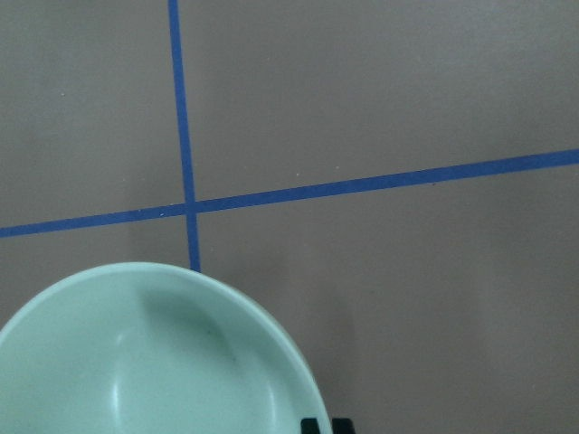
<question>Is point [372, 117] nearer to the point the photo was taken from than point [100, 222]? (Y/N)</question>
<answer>Y.</answer>
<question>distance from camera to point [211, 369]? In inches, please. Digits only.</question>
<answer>7.6</answer>
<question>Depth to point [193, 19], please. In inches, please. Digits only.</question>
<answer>14.7</answer>
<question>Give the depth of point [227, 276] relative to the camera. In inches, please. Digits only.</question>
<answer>13.7</answer>
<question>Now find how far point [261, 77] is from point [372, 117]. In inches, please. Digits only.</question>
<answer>3.9</answer>
